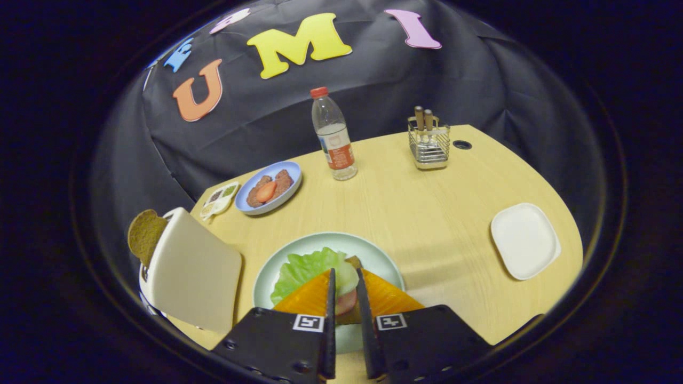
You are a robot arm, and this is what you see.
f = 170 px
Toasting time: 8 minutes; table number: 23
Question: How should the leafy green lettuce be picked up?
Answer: Grip it gently so the leaf doesn't tear or get crushed.

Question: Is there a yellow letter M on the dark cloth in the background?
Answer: Yes, there is.

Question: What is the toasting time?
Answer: 8 minutes

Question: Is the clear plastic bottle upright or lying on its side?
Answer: Upright

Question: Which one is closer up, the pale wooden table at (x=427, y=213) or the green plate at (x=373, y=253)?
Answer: green plate

